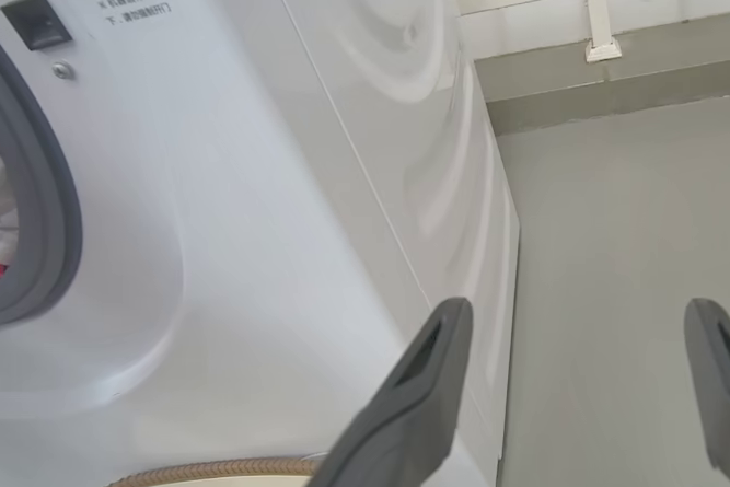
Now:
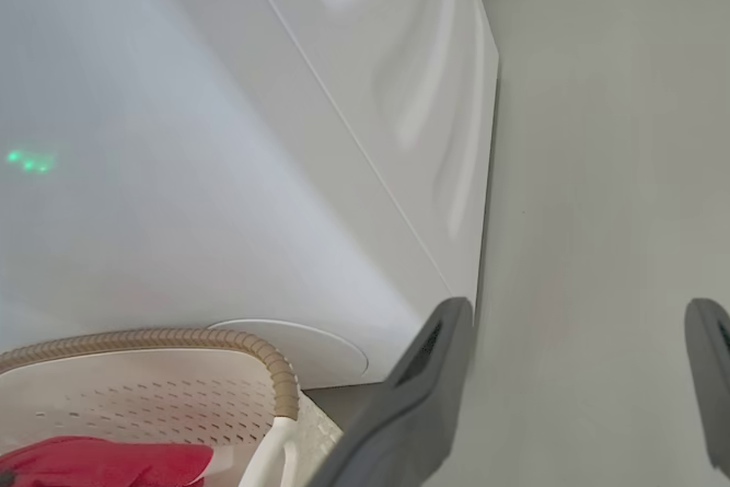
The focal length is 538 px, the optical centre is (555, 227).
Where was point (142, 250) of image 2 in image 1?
[278, 397]
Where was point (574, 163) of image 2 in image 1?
[583, 317]
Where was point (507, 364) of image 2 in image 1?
out of view
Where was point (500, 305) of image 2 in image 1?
[523, 440]
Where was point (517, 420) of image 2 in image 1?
out of view
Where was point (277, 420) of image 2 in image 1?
out of view
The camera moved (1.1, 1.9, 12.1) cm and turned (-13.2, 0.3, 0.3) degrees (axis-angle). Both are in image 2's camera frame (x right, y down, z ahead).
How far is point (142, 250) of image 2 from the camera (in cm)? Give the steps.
In image 1: (278, 397)
Lens distortion: small
Without the rotation = (278, 397) rotated by (13.2, -0.3, -0.3) degrees = (287, 269)
Parallax in x = 287 - 142 = 145 px
Pixels from centre = 287 - 555 = -268 px
Depth = (focal length × move right - pixels from centre × move ahead) / parallax = (538 × 1.1 - (-268) × 12.1) / 145 = (591.8 - (-3242.8)) / 145 = 3834.6 / 145 = 26.4 cm
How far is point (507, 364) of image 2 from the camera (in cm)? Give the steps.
In image 1: out of view, so can't triangulate
Depth by eye ≈ 40.6 cm
